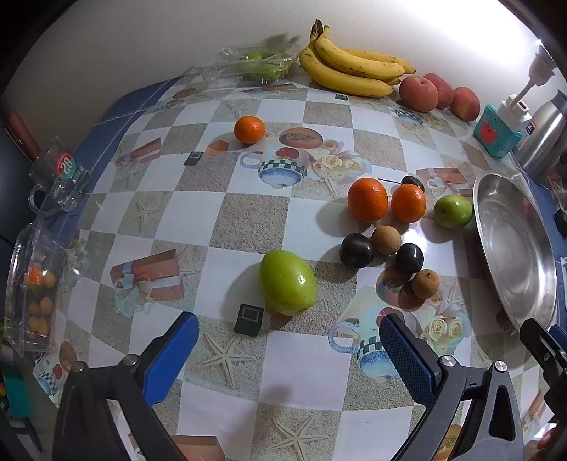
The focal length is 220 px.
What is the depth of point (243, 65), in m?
0.265
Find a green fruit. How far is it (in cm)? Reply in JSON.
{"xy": [288, 288], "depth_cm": 14.0}
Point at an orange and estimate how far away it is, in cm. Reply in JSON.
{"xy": [367, 199], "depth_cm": 16.7}
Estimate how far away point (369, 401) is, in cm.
13.5
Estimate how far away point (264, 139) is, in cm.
24.3
